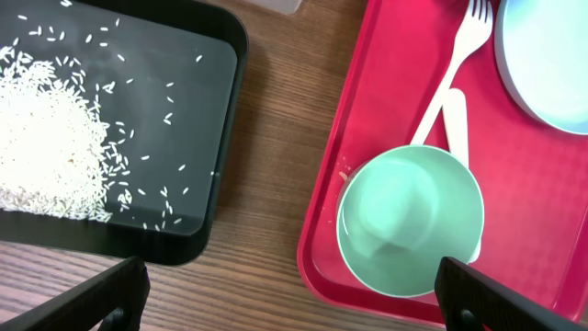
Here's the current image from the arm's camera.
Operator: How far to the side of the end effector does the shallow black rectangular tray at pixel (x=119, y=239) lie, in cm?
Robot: left 13.6
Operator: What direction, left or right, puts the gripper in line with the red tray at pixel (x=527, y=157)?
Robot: right
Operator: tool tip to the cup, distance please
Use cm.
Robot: 20.6
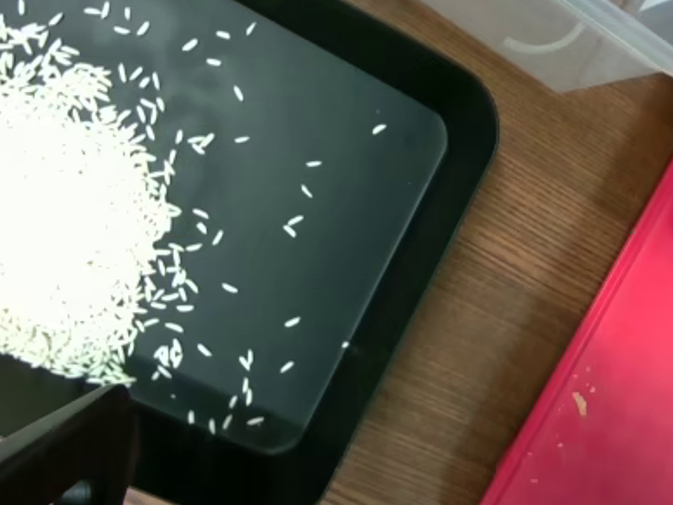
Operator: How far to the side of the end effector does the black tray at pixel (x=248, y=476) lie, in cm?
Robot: left 6.6
